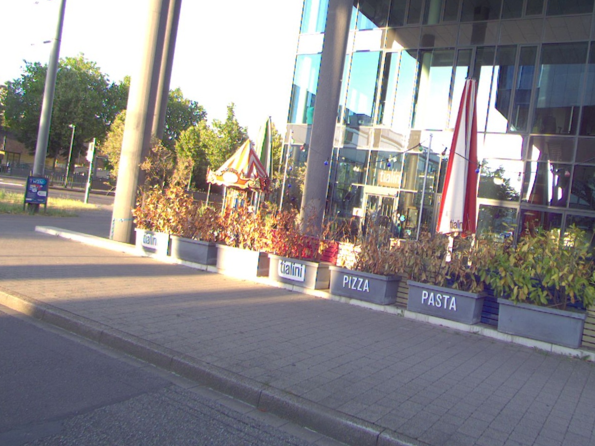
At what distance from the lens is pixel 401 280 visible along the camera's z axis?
7.28 metres

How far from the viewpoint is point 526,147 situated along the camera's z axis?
45.3 ft

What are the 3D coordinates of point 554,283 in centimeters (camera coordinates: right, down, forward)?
(314, 72, 564)

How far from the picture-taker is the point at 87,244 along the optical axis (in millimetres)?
11376

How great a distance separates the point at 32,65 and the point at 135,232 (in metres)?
69.4

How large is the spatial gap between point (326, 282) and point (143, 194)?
6209mm

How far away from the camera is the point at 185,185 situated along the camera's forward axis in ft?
40.6

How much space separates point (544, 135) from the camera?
1360 centimetres

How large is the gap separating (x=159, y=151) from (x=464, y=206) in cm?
742

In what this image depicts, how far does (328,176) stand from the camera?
12.0 m

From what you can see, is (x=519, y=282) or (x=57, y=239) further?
(x=57, y=239)

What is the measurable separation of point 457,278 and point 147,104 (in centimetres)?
850

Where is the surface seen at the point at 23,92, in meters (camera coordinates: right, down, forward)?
(-34.10, -15.89, 66.61)

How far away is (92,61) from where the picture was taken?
238 feet

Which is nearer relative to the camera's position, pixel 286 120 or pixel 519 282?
pixel 519 282

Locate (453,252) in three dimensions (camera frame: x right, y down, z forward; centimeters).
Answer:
(225, 41, 683)

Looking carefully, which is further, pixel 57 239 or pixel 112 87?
pixel 112 87

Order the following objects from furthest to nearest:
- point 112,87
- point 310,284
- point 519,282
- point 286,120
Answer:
point 112,87 > point 286,120 > point 310,284 > point 519,282

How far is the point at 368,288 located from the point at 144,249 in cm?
524

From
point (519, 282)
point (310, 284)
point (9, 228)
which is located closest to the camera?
point (519, 282)

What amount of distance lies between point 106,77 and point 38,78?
8.16 m

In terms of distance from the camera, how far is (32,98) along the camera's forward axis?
63.8 m

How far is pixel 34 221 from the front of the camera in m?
15.9
